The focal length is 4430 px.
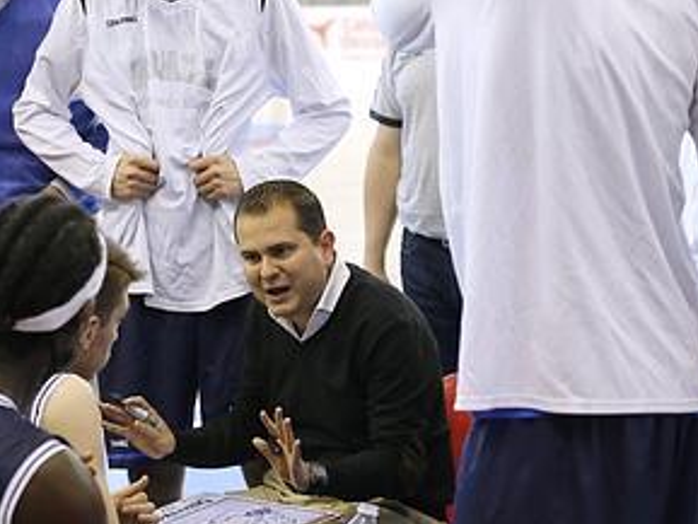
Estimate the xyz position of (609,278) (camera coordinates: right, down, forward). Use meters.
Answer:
(0.36, 0.02, 6.18)

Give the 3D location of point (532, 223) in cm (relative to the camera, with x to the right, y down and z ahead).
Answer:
(26, -5, 620)

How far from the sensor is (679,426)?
6304 millimetres

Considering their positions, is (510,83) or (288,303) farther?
(288,303)

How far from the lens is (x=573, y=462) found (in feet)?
20.5

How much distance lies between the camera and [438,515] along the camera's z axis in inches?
334

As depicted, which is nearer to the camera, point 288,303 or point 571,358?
point 571,358

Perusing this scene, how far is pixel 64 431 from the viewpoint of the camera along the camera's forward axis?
640 cm

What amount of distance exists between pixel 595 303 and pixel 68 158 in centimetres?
406

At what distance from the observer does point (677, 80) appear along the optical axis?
6.21 m

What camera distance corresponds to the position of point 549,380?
619 cm

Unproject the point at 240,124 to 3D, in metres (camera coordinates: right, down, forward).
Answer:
(-0.25, -0.31, 10.01)

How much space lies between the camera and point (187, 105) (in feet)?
32.6

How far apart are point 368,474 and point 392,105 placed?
291 cm

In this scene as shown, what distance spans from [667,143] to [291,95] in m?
3.96

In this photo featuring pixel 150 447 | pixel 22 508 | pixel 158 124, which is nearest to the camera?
pixel 22 508

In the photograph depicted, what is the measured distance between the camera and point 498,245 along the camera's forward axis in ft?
20.5

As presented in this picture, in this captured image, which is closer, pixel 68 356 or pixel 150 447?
pixel 68 356

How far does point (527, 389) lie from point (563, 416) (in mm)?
67

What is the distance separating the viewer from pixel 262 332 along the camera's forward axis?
8922 millimetres

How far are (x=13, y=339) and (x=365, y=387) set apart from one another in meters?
2.49

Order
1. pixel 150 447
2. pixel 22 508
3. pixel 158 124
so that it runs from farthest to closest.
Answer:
pixel 158 124, pixel 150 447, pixel 22 508

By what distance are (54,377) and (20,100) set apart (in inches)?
156
